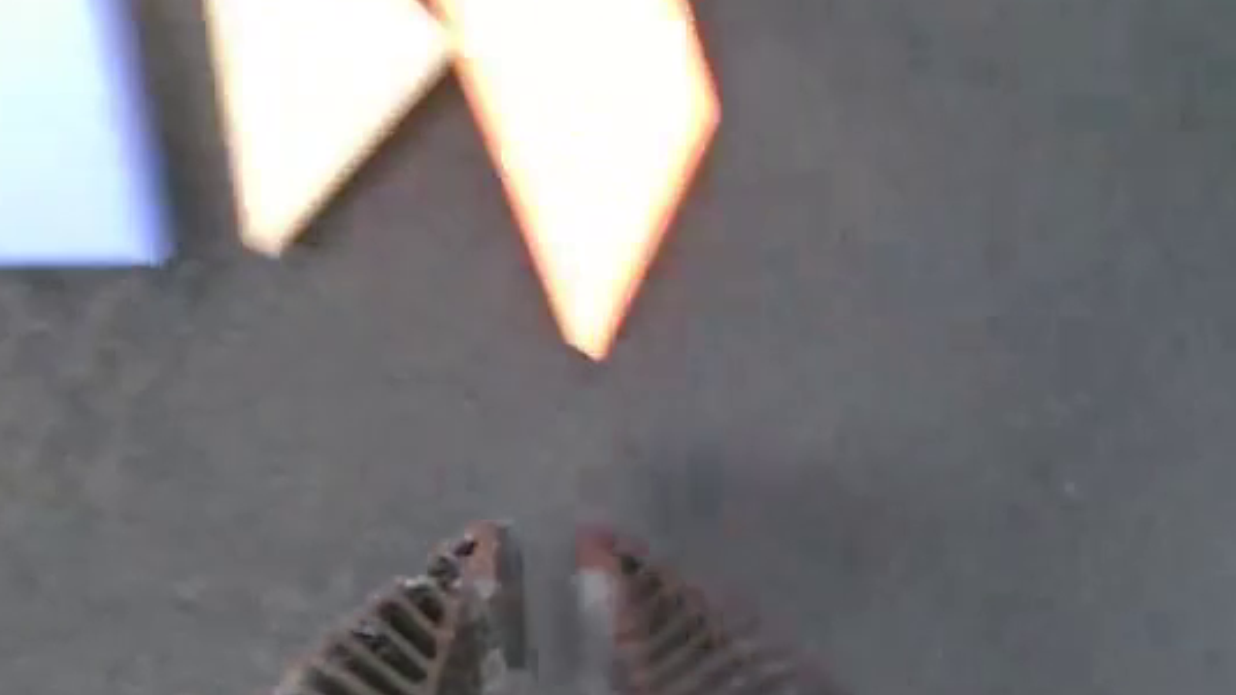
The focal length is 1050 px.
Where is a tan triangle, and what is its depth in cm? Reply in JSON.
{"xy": [326, 47], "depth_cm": 12.4}
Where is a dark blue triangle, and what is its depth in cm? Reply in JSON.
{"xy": [15, 139], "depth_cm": 12.4}
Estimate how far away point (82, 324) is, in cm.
13.7
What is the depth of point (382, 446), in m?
0.148
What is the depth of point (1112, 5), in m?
0.140
